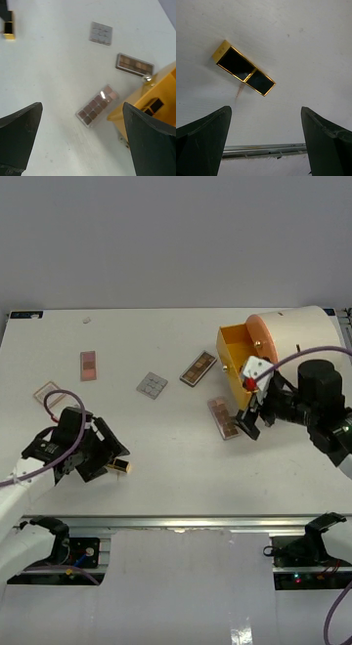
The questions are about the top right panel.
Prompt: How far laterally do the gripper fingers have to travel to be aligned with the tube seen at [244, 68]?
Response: Approximately 2.3 cm to the left.

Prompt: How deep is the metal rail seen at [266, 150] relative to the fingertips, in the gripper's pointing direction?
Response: Roughly 2.1 cm.

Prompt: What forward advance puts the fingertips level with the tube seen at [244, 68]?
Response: Close to 3.8 cm.

